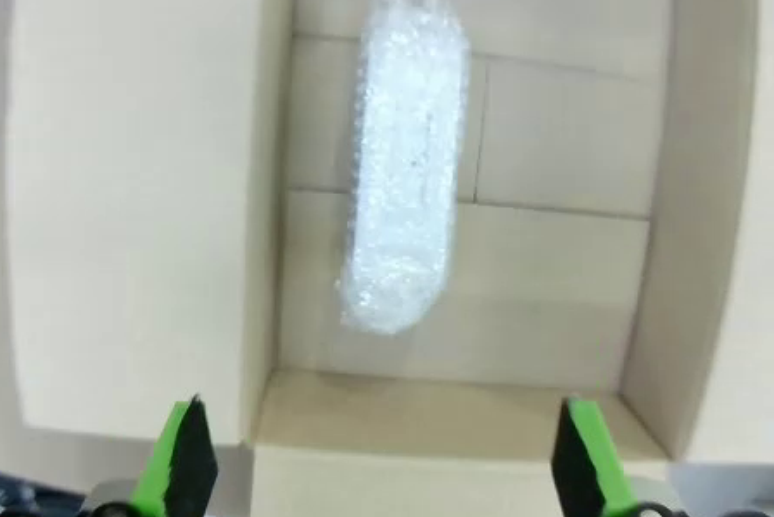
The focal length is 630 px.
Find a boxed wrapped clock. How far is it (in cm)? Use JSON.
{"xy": [401, 163], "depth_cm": 31.0}
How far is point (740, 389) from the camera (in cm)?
29.9
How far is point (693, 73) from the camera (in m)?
0.333
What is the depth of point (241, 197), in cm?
29.0
